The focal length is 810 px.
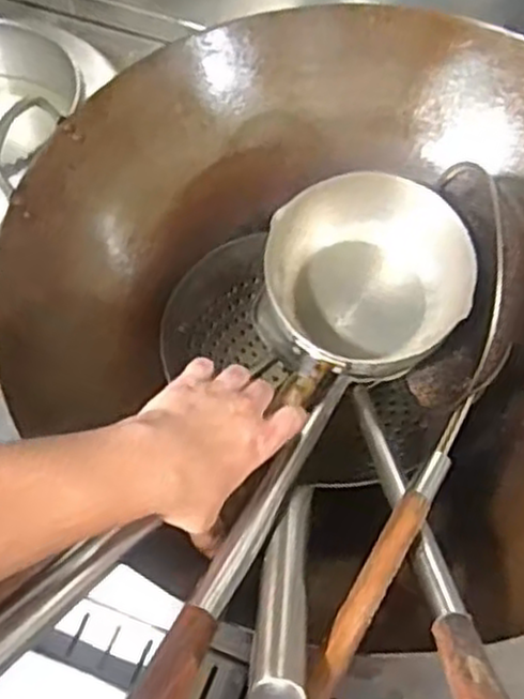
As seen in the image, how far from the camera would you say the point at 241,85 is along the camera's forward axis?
794 mm

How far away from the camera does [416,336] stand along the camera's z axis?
74.7 centimetres

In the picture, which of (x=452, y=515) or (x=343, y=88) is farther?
(x=343, y=88)

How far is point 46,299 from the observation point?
2.191ft

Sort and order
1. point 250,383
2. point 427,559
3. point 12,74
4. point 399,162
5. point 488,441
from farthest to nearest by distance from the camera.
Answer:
point 12,74
point 399,162
point 488,441
point 250,383
point 427,559

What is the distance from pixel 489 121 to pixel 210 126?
0.275m

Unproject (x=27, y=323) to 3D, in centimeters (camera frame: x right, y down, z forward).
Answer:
(-18.6, -2.0, 64.9)

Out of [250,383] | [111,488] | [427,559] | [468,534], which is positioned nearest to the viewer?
[111,488]

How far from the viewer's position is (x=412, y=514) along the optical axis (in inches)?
20.86

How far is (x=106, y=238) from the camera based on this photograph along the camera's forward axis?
731 mm

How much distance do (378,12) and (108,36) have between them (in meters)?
0.478

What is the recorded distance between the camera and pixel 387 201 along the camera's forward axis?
734 millimetres

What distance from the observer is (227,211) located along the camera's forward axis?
0.807 m

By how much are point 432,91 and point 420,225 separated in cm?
15.7

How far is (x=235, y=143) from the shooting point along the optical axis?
2.671 ft

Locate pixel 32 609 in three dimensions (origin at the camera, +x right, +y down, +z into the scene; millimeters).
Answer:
(-127, 144, 452)

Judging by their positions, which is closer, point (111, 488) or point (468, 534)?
point (111, 488)

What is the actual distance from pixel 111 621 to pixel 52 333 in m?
0.257

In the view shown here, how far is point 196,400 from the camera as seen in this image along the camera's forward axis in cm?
52.0

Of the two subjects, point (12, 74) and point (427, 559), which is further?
point (12, 74)

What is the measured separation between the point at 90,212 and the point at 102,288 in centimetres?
6.8

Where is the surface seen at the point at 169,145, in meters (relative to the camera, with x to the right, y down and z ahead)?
(-0.089, -0.197, 0.787)

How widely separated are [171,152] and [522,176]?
342 mm
